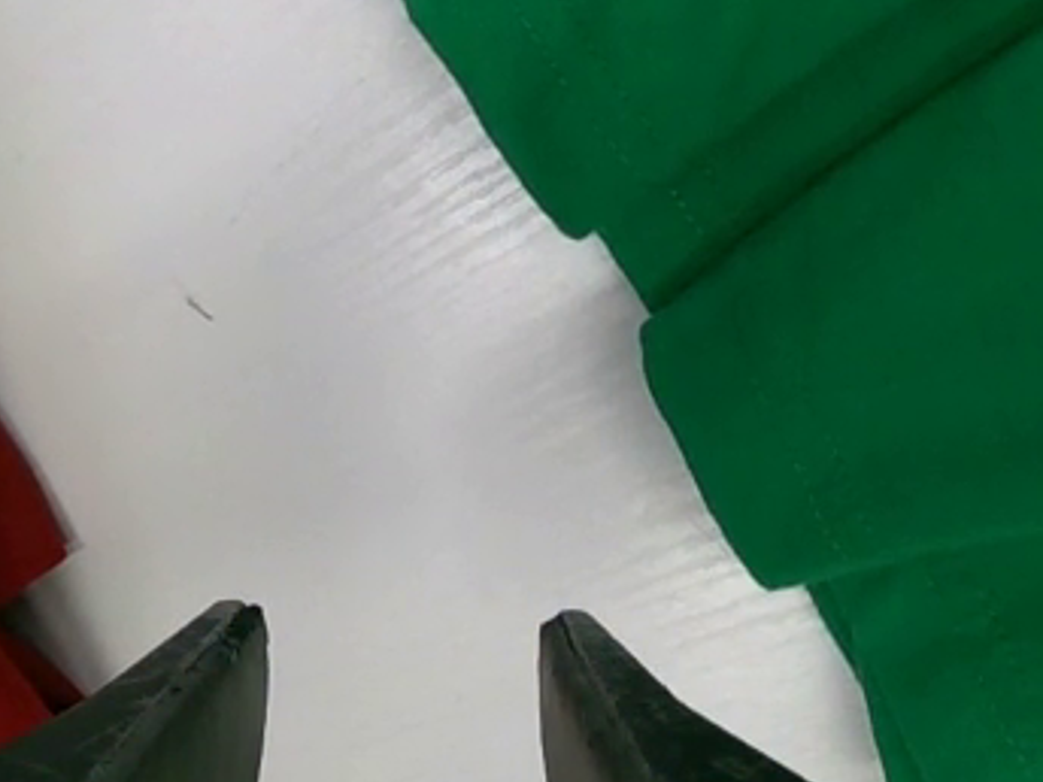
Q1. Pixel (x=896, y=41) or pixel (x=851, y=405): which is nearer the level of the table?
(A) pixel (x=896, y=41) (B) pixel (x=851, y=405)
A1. (A)

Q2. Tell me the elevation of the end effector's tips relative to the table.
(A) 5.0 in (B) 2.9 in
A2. (B)

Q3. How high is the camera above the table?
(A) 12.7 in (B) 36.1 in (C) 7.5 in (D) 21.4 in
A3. (C)

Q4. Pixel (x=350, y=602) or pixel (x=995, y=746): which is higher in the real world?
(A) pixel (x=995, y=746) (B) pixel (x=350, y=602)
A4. (A)

